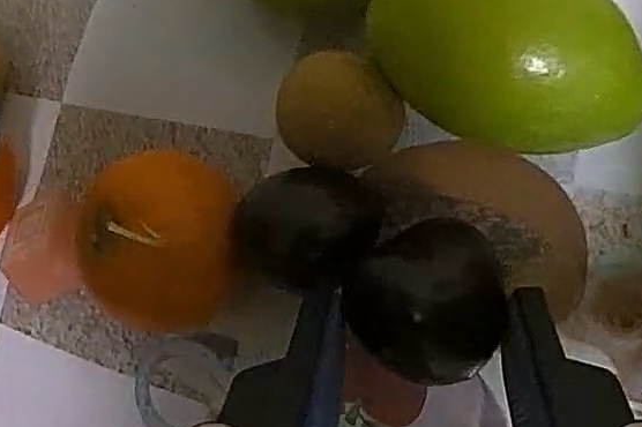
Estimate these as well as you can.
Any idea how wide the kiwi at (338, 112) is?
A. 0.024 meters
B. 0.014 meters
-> A. 0.024 meters
